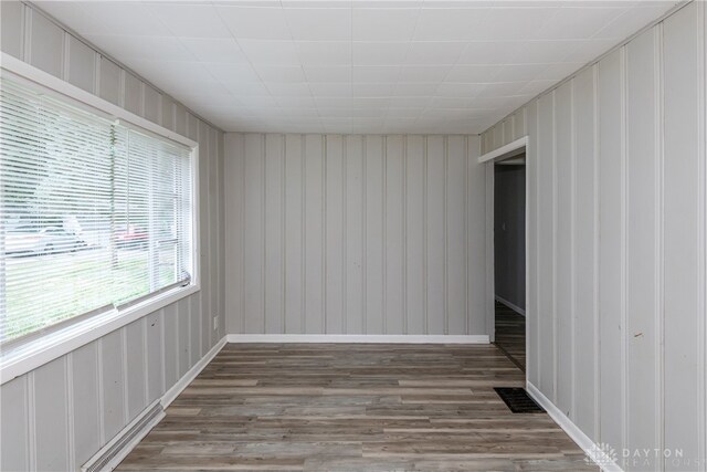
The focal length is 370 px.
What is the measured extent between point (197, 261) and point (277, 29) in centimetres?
241

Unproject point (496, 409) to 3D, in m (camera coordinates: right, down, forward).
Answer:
(1.13, 1.37, 2.92)

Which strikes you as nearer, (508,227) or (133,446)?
(133,446)

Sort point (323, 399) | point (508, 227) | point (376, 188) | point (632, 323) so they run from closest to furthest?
point (632, 323)
point (323, 399)
point (376, 188)
point (508, 227)

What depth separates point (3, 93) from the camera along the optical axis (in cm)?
159

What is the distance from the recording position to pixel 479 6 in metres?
1.71

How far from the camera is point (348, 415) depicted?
2826 mm

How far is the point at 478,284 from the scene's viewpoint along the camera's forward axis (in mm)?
4488

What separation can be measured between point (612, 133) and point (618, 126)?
0.05 meters

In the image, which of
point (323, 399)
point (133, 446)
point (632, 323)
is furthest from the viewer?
point (323, 399)

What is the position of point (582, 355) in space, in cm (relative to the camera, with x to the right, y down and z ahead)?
(154, 80, 247)

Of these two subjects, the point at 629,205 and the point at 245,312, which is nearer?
the point at 629,205

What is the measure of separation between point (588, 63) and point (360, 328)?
11.2 feet

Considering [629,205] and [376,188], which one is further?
[376,188]

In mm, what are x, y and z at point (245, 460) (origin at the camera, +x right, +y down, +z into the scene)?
(-670, 1396, 2299)

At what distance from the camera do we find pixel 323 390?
10.6 ft

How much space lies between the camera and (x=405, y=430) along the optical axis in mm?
2617

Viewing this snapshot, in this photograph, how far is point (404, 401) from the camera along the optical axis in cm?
303

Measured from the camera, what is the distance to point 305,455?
2.34m

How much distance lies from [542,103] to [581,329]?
1.75 meters

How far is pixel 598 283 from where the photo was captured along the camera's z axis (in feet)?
7.58

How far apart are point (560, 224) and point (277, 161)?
10.1 feet

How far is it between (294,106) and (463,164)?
2.20 metres
